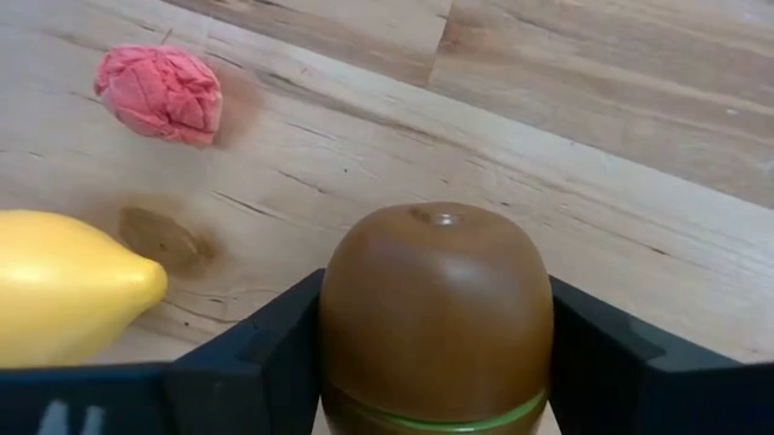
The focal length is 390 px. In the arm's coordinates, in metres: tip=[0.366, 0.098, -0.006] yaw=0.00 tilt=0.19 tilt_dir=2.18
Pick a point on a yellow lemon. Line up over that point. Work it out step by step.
Yellow lemon: at (79, 284)
Spot straight below the gripper: (431, 286)
Gap right in the picture ≈ -0.080 m
Gap up in the picture ≈ 0.008 m
Picture right, in the arm's axes = (cos(yaw), sin(yaw)) = (cos(0.00), sin(0.00)) = (1.000, 0.000)
Picture up, in the arm's axes = (-sin(yaw), cos(yaw)) = (0.000, 1.000)
Move = gap right × picture right + gap up × picture up = -0.080 × (1.000, 0.000) + 0.008 × (0.000, 1.000) = (-0.080, 0.008) m
Goal = tip + move = (0.366, 0.098) + (-0.080, 0.008) = (0.286, 0.106) m
Length of the move = √((-0.080)² + 0.008²) = 0.080 m
Lined up before moving (within 0.02 m)? 0.080 ≥ 0.02, so no
